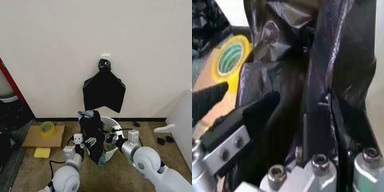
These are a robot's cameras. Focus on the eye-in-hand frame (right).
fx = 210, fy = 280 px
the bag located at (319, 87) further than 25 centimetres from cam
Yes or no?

no

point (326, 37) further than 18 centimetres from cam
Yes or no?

no

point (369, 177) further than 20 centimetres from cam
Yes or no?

no

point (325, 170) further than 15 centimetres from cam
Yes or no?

no

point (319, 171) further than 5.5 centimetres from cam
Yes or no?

yes

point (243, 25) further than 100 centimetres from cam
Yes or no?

no

